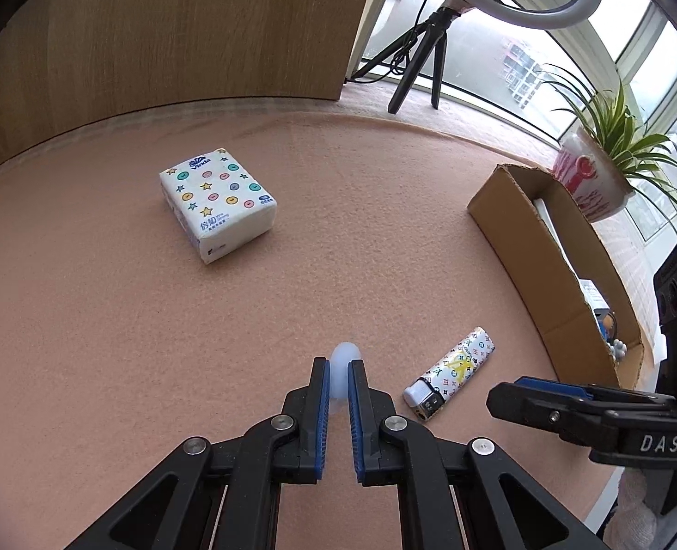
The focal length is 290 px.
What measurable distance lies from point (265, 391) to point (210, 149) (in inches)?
8.11

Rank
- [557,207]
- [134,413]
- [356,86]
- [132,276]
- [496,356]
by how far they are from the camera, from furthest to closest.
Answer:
[356,86]
[557,207]
[496,356]
[132,276]
[134,413]

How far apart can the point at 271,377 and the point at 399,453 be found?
3.65 inches

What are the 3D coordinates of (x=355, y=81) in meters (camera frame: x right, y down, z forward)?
(0.028, -0.325, 0.395)

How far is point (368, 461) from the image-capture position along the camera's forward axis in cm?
6.3

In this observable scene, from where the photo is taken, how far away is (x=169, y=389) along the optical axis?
122 mm

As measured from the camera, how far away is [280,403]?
0.14 m

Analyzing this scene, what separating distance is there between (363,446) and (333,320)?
10.3 cm

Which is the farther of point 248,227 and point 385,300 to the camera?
point 385,300

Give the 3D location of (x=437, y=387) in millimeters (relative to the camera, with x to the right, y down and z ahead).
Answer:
(60, 66, 153)

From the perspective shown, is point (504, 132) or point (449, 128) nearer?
point (449, 128)

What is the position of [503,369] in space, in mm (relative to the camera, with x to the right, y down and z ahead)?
(128, 71, 186)

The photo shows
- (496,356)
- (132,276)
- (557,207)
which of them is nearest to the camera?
(132,276)

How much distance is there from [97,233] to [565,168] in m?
0.61

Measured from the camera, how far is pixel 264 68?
26.3cm

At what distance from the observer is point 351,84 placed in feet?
1.26

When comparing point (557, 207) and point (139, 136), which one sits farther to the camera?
point (557, 207)

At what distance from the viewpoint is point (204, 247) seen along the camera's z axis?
5.85 inches

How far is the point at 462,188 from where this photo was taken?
294 millimetres

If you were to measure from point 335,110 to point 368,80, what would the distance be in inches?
7.23

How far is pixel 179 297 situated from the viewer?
149mm

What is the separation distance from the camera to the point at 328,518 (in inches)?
4.26

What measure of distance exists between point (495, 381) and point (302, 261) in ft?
0.54
